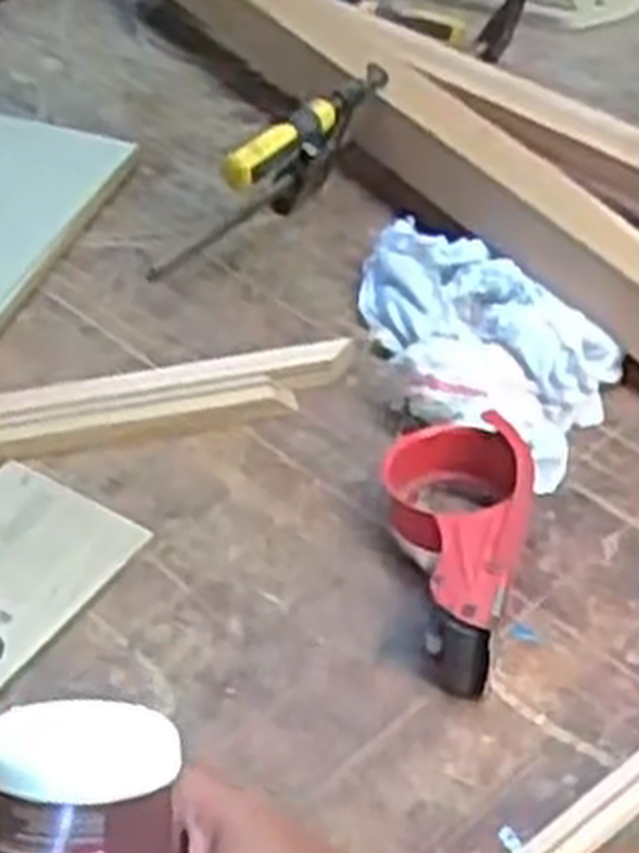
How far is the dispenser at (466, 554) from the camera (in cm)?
72.3
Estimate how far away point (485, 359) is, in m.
0.81
